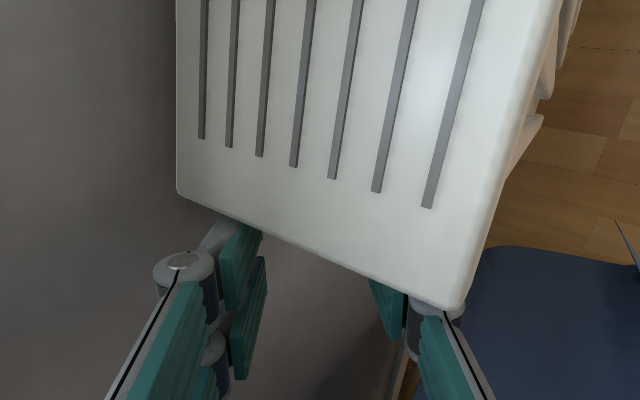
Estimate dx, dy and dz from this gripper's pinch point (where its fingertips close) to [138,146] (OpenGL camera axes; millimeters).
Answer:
(-72, 47, -13)

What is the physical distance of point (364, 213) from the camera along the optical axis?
0.271ft

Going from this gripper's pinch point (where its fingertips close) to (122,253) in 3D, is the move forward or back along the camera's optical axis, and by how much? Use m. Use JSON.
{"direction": "forward", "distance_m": 0.021}

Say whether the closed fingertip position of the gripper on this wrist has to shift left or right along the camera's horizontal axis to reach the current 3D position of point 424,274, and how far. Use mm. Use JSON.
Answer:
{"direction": "right", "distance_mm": 25}

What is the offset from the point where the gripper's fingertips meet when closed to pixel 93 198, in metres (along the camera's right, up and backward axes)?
(-0.084, 0.026, -0.004)

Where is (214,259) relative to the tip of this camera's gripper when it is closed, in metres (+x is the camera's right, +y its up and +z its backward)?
(-0.028, 0.008, 0.030)

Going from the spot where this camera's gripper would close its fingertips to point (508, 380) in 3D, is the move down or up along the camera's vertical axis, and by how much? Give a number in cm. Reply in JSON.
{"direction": "down", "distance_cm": 11.9}

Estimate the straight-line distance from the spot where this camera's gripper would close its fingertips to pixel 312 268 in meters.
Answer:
0.18

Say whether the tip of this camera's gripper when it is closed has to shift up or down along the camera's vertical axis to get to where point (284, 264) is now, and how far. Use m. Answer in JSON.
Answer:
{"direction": "down", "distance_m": 0.024}

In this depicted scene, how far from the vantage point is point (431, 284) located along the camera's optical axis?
77mm

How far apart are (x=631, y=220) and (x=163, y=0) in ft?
2.47

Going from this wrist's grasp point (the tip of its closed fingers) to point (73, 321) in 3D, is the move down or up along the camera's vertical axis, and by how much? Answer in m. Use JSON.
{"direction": "down", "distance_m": 0.024}

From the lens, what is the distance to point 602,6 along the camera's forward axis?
55.7 cm

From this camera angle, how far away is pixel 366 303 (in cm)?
48.5

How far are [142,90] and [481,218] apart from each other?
5.17 inches

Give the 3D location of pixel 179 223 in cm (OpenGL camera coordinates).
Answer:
(-6.9, -1.2, -17.3)

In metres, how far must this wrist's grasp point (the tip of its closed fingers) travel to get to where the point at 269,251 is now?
0.12

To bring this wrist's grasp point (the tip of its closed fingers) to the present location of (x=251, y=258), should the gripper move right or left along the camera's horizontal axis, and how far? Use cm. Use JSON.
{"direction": "left", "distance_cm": 2.1}

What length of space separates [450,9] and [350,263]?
58 millimetres

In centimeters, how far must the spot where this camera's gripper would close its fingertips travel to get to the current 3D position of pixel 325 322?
26.7
